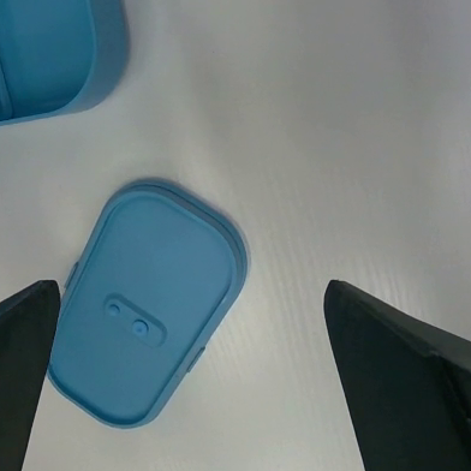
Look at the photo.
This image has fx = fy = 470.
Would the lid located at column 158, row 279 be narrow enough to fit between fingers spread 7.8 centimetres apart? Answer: No
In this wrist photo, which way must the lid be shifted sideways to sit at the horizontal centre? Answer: Right
